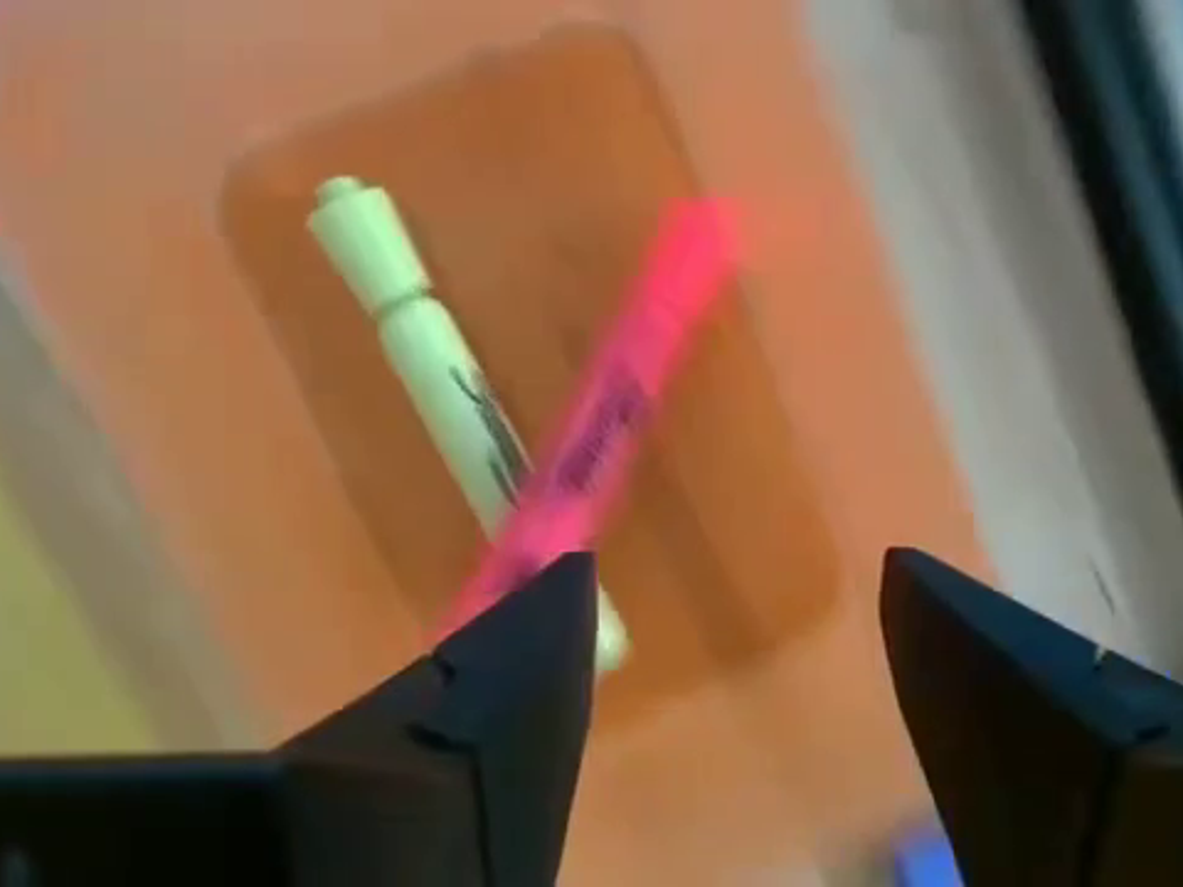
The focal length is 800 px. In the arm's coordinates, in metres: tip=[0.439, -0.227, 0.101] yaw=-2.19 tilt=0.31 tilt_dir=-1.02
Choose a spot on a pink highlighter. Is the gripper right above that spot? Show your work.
Pink highlighter: at (577, 479)
Where the gripper would land: (664, 492)
Gap right in the image ≈ -0.023 m
Gap up in the image ≈ 0.006 m
Image right, in the arm's axes = (cos(yaw), sin(yaw)) = (cos(-2.19), sin(-2.19)) = (-0.580, -0.814)
Image up, in the arm's axes = (-sin(yaw), cos(yaw)) = (0.814, -0.580)
Move = gap right × image right + gap up × image up = -0.023 × (-0.580, -0.814) + 0.006 × (0.814, -0.580) = (0.018, 0.015) m
Target = tip + move = (0.439, -0.227) + (0.018, 0.015) = (0.457, -0.212) m
Length of the move = √(0.018² + 0.015²) = 0.023 m
Lined up (within 0.02 m)? 0.023 ≥ 0.02, so no
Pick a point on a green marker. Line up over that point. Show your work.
Green marker: at (353, 222)
Where the gripper would land: (664, 492)
Gap right in the image ≈ -0.069 m
Gap up in the image ≈ 0.060 m
Image right, in the arm's axes = (cos(yaw), sin(yaw)) = (cos(-2.19), sin(-2.19)) = (-0.580, -0.814)
Image up, in the arm's axes = (-sin(yaw), cos(yaw)) = (0.814, -0.580)
Move = gap right × image right + gap up × image up = -0.069 × (-0.580, -0.814) + 0.060 × (0.814, -0.580) = (0.089, 0.021) m
Target = tip + move = (0.439, -0.227) + (0.089, 0.021) = (0.528, -0.206) m
Length of the move = √(0.089² + 0.021²) = 0.091 m
Lined up before moving (within 0.02 m)? 0.091 ≥ 0.02, so no
